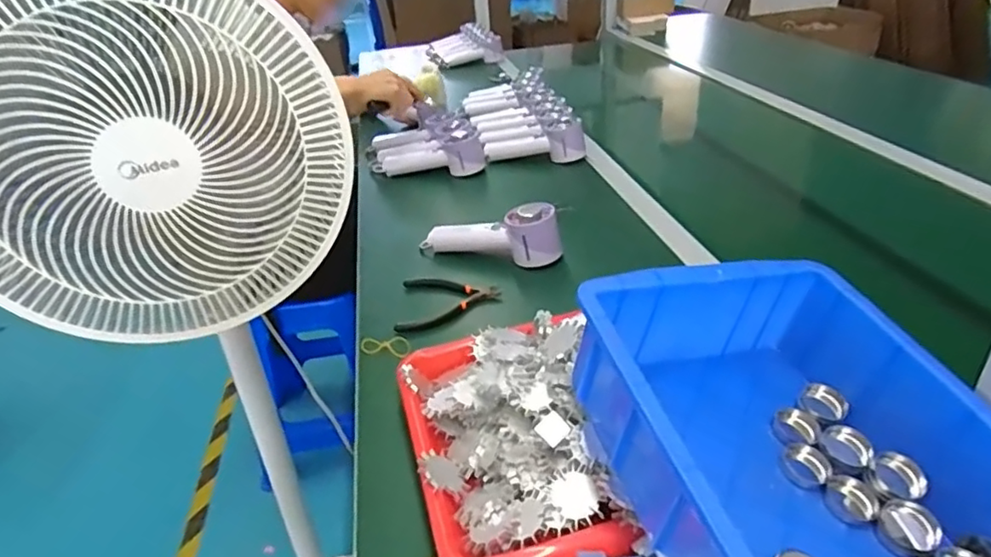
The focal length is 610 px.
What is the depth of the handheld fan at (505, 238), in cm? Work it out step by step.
Edges: (419, 249), (559, 230)
Physical size across the view ≈ 18.5 cm
Apparent size = √((559 - 419)² + (249 - 230)²) = 141 px
Depth = focal length · physical size / apparent size = 610 · 18.5 / 141 = 80.0 cm
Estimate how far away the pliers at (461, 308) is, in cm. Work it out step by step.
Edges: (393, 329), (501, 292)
Physical size across the view ≈ 13.7 cm
Apparent size = √((501 - 393)² + (329 - 292)²) = 114 px
Depth = focal length · physical size / apparent size = 610 · 13.7 / 114 = 73.3 cm
